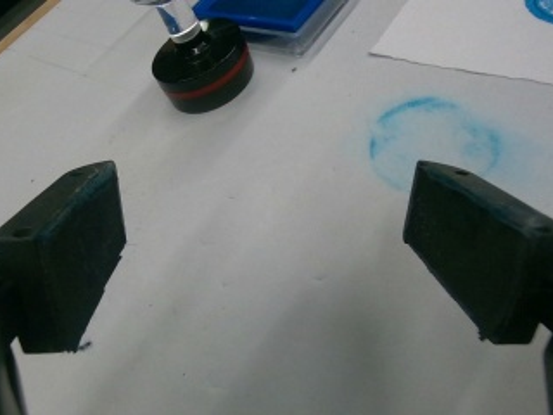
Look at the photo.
please estimate depth for the stamp @ (203,66)
Measure in cm.
18.5
depth check: the spot at (203,213) beyond the spot at (503,267)? True or false?
true
camera to the spot at (64,156) distance pls
Measure in cm.
21.6
quick q: the spot at (282,286) under 8 cm from the cam? True or false?
false
What's the range from the camera to the spot at (159,261)? Measure in cm.
15.6
